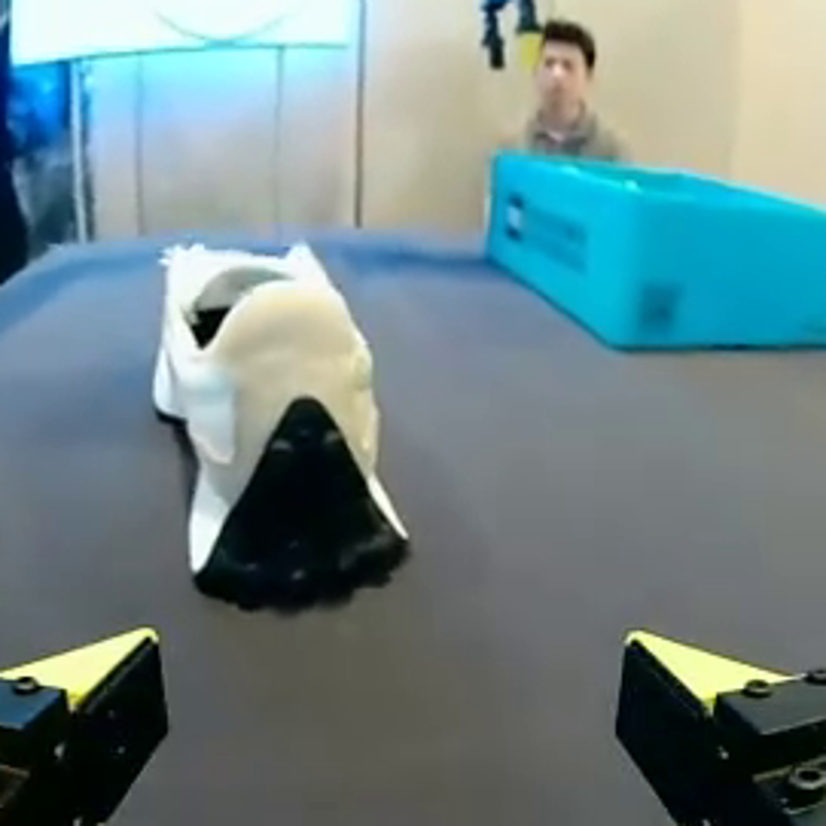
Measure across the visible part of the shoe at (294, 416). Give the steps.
Actual span ~ 7.7 cm
Edge pixels: (185, 437), (377, 401)
Span in pixels = sqrt((377 - 185)**2 + (437 - 401)**2) = 195 px
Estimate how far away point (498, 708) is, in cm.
20.4
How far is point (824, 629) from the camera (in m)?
0.226
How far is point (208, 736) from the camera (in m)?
0.186
